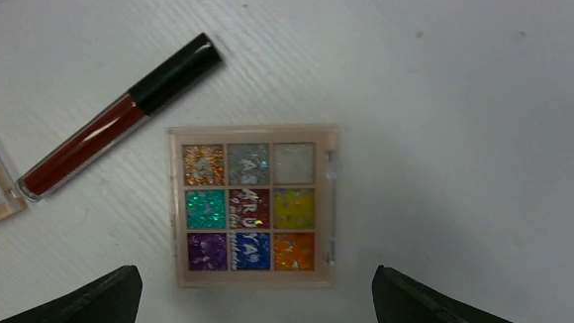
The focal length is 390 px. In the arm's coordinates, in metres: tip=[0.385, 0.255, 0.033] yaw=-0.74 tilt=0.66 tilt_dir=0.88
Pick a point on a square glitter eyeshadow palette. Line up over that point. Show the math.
Square glitter eyeshadow palette: pixel (253, 187)
Going straight down, the gripper lands at: (257, 252)
Error right in the image ≈ -0.001 m
Error up in the image ≈ 0.029 m
Image right, in the arm's axes = (cos(yaw), sin(yaw)) = (cos(-0.74), sin(-0.74)) = (0.738, -0.674)
Image up, in the arm's axes = (-sin(yaw), cos(yaw)) = (0.674, 0.738)
Move = error right × image right + error up × image up = -0.001 × (0.738, -0.674) + 0.029 × (0.674, 0.738) = (0.019, 0.022) m
Target = tip + move = (0.385, 0.255) + (0.019, 0.022) = (0.404, 0.277) m
Distance to move = √(0.019² + 0.022²) = 0.029 m
Lined up before the move (within 0.02 m)? 0.029 ≥ 0.02, so no
